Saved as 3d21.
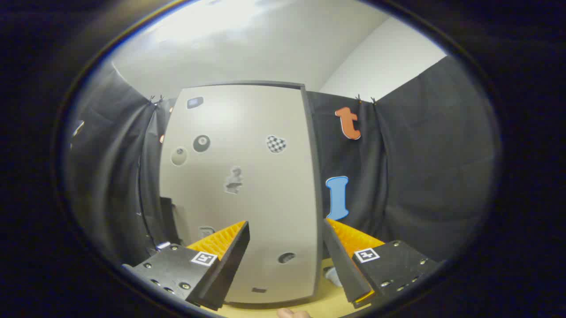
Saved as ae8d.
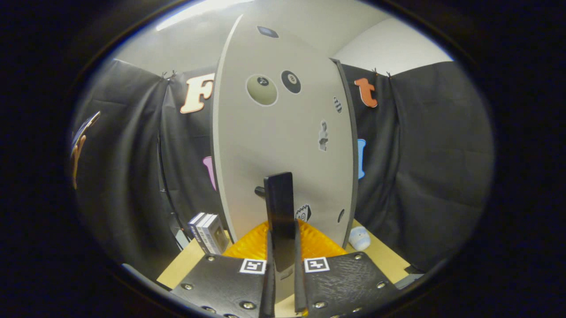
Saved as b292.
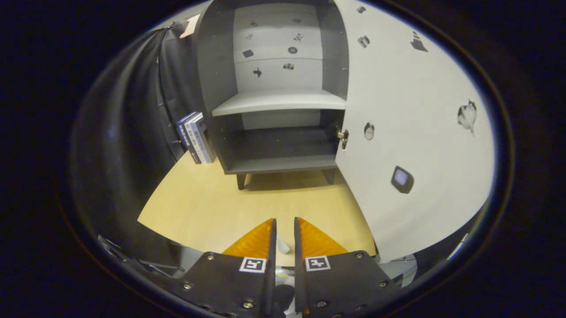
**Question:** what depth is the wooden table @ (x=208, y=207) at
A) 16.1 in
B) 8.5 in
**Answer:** A

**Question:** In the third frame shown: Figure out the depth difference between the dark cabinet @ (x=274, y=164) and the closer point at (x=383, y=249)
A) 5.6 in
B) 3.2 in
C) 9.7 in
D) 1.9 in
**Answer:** C

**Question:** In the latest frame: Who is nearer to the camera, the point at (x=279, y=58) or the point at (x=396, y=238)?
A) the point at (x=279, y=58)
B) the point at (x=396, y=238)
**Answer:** B

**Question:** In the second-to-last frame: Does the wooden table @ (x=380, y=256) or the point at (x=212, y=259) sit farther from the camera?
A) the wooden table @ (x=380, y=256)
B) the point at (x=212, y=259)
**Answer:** A

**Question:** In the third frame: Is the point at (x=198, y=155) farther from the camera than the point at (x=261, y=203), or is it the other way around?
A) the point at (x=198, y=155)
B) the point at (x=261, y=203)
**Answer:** A

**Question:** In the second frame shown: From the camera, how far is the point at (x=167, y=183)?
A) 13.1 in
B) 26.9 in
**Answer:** B

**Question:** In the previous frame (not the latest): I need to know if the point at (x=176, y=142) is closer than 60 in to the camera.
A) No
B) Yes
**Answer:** B

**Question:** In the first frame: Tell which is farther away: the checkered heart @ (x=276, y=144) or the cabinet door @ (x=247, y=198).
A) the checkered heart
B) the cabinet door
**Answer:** A

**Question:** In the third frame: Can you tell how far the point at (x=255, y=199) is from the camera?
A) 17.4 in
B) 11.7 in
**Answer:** A

